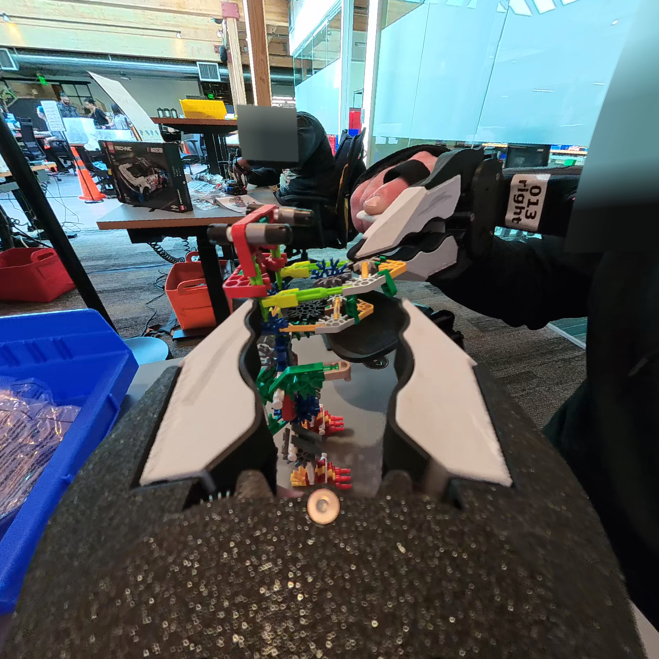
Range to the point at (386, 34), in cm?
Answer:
288.1 cm
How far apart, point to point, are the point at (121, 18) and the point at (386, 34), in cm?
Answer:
459.8 cm
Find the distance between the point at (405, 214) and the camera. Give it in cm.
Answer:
16.7 cm
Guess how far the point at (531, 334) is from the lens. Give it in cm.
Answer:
166.2 cm
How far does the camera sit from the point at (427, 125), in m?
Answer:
2.602 m
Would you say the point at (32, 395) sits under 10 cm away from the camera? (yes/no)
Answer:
no
